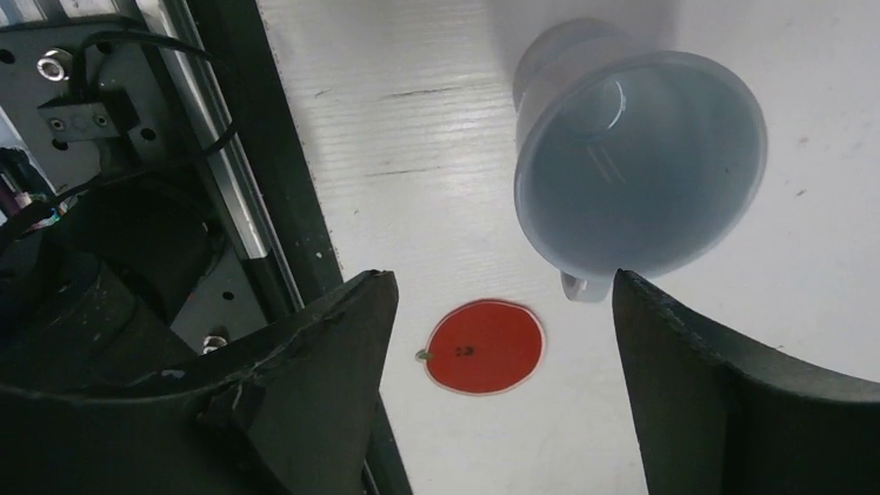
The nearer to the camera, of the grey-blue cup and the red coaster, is the grey-blue cup.
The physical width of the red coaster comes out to nine centimetres.
